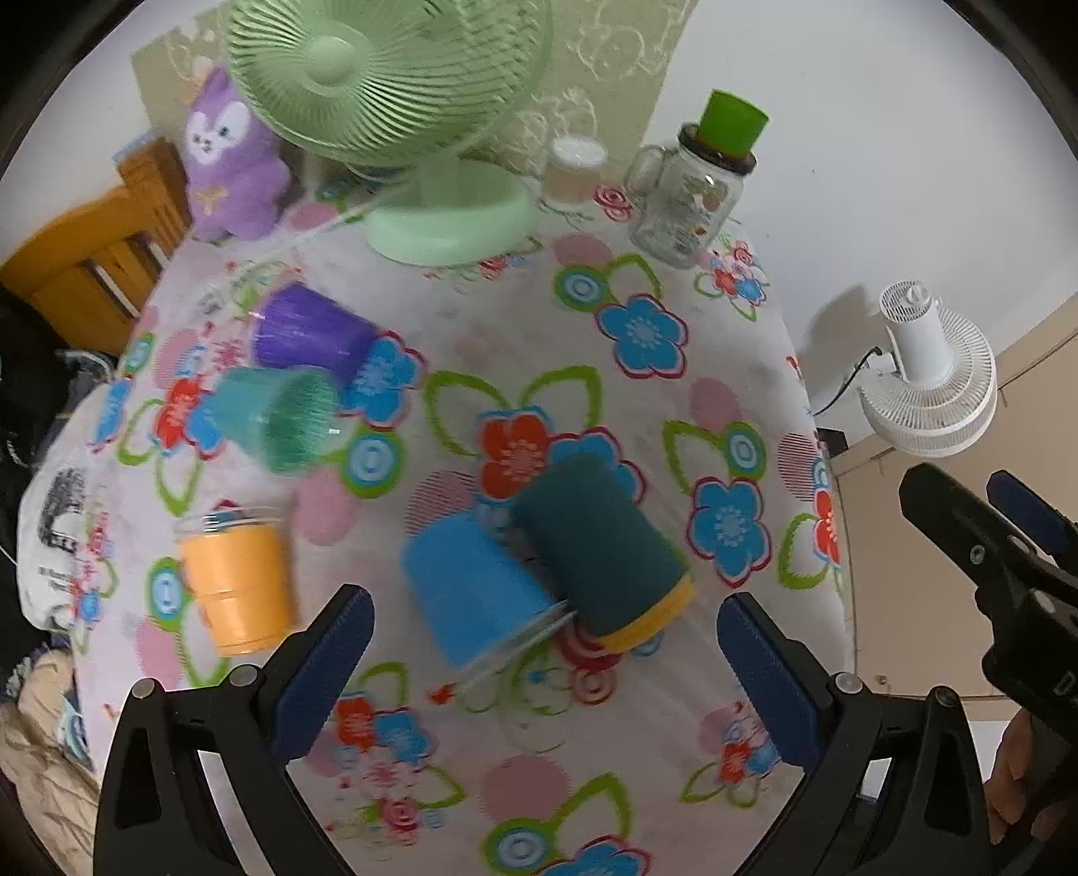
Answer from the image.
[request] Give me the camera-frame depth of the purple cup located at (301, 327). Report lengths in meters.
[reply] 0.223 meters
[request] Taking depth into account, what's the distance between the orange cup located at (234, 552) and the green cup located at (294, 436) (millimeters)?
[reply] 100 millimeters
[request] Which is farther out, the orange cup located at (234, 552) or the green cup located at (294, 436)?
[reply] The green cup
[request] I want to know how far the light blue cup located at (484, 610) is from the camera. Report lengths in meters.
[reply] 0.192 meters
